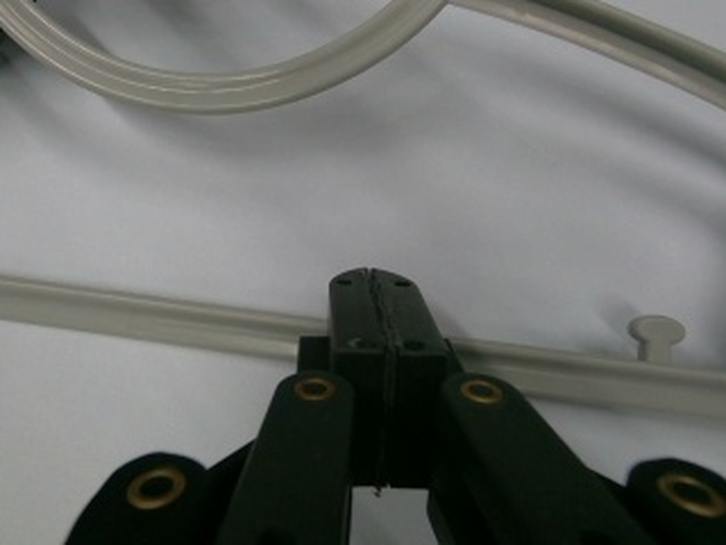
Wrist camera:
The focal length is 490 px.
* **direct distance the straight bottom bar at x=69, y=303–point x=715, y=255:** 0.172 m.
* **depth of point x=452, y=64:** 0.158 m.
